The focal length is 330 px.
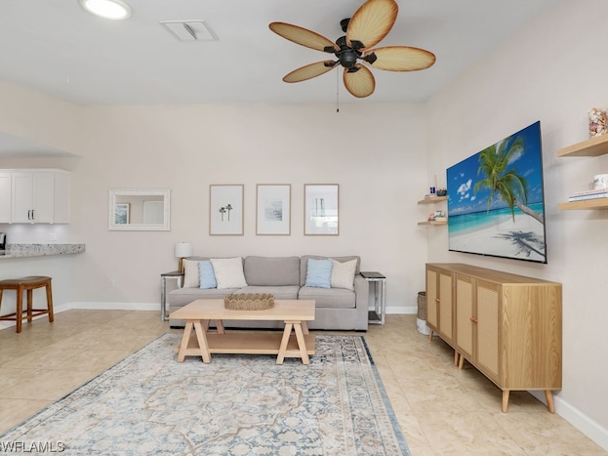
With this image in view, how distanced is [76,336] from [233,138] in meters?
3.26

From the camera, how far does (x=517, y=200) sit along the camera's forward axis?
2.53m

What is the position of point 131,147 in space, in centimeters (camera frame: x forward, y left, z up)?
(508, 266, 123)

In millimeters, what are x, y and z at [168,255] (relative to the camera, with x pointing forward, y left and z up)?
(5027, 2058, -415)

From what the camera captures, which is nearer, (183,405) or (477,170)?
(183,405)

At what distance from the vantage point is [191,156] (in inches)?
199

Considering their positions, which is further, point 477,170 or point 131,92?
point 131,92

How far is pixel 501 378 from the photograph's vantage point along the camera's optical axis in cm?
225

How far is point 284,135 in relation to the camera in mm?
4972

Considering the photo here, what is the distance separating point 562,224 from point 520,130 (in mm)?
832

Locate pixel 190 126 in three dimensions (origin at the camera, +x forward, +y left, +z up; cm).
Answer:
(503, 172, 155)

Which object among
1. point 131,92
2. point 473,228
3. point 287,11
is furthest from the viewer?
point 131,92

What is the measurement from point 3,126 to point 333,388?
188 inches

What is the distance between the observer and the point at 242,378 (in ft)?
9.01

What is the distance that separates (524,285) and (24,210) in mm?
6182

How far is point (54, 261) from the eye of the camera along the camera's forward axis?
483 centimetres

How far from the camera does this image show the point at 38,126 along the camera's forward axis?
439cm

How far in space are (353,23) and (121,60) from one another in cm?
277

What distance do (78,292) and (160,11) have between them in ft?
14.2

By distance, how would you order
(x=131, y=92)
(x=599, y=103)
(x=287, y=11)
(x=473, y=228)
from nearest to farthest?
1. (x=599, y=103)
2. (x=287, y=11)
3. (x=473, y=228)
4. (x=131, y=92)

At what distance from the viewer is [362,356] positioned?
3.22 m

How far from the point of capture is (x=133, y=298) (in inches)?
199

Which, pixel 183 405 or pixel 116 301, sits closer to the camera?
pixel 183 405
